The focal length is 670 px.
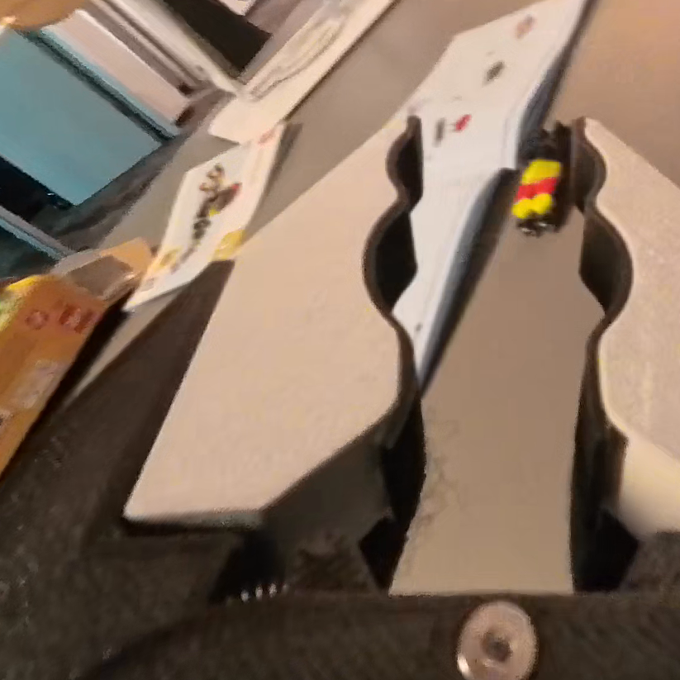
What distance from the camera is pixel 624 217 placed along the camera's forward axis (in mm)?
93

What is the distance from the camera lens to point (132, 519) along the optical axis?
74mm

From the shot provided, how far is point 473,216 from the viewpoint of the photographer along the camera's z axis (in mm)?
251

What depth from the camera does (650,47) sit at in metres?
0.241

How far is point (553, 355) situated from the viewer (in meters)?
0.200

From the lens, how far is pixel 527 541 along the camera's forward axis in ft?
0.581

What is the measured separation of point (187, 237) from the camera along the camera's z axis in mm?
491

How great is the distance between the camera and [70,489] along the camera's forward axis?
0.078 m

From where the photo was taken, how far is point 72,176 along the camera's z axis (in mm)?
4711
